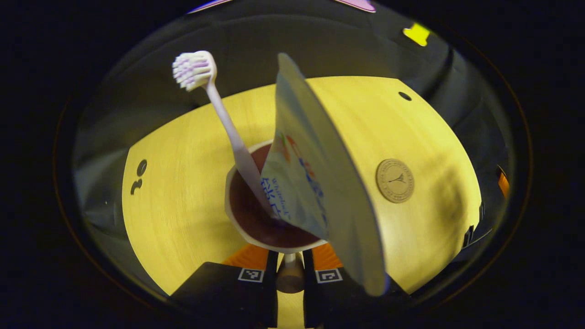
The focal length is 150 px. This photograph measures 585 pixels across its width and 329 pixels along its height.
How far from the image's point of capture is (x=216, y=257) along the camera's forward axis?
0.541 feet

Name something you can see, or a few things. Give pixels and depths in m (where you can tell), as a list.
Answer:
- white toothpaste tube [320,183]
- round brown coaster [395,180]: 0.214 m
- white cup [236,224]: 0.073 m
- white toothbrush [219,109]: 0.074 m

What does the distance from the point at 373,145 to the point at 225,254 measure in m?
0.33

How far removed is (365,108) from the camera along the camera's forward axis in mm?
281

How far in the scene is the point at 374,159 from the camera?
0.757ft

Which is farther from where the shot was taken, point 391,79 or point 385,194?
point 391,79

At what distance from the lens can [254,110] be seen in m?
0.28

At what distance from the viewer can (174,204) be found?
19.8cm

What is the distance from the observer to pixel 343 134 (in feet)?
0.82

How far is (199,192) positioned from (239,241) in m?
0.11

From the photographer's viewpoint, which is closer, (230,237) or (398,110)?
(230,237)

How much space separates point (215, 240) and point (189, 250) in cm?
6.7

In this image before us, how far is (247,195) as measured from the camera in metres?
0.10

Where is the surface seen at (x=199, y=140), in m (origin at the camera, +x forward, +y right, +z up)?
(0.251, -0.190, 0.064)

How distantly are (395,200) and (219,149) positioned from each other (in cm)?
32.7

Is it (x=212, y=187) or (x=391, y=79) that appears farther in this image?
(x=391, y=79)

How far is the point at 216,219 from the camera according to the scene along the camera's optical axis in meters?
0.19

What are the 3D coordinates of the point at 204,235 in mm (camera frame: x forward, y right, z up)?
(180, -140, -122)
